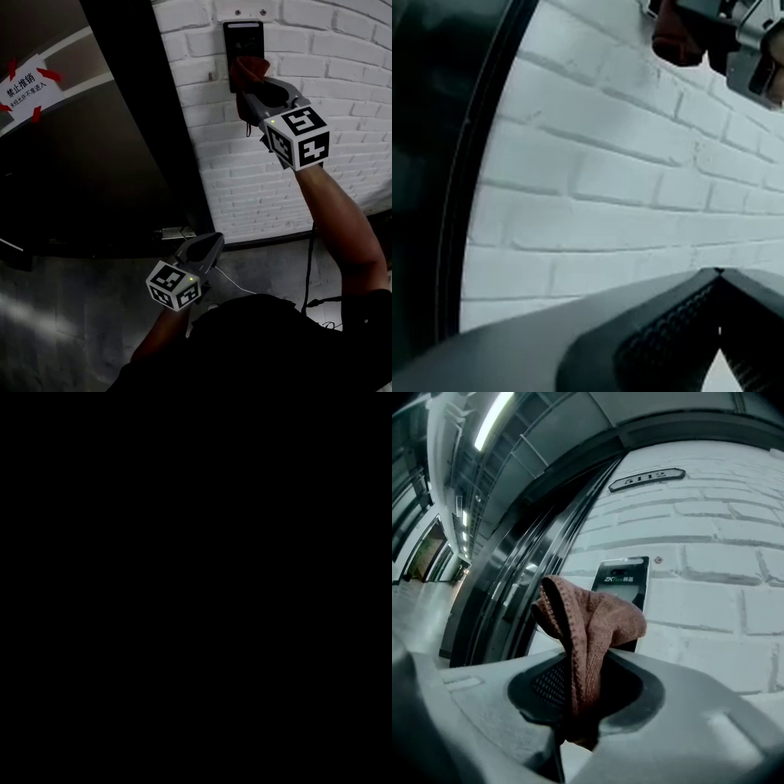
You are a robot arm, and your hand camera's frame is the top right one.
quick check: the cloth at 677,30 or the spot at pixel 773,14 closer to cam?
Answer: spot at pixel 773,14
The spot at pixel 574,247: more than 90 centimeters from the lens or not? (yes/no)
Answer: No.
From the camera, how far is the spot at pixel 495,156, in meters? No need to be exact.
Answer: 0.30
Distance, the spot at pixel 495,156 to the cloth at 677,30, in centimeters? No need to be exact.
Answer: 24
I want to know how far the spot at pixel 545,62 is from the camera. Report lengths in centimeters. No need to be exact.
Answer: 29
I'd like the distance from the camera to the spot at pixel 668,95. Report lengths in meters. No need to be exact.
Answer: 0.37
